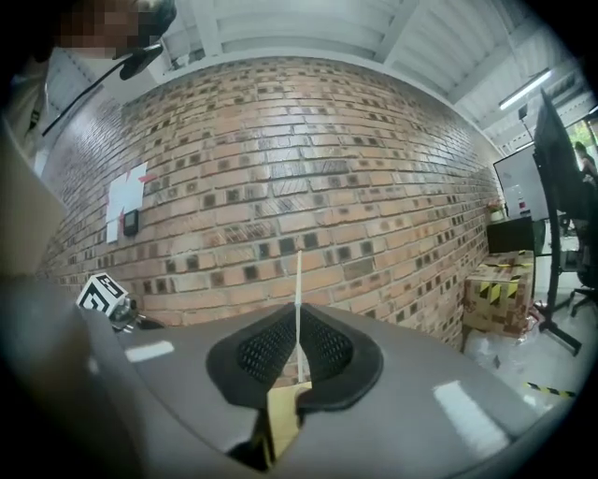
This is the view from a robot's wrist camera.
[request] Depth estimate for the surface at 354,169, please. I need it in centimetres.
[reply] That's 48.8 centimetres.
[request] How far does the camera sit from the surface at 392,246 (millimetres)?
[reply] It's roughly 472 millimetres from the lens.
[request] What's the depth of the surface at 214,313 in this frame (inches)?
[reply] Depth: 14.6 inches.
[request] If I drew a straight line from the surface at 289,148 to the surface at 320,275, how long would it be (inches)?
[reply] Estimated: 17.9 inches.
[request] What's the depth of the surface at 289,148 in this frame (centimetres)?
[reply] About 47.0 centimetres.
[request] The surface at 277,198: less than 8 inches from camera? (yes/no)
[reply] no
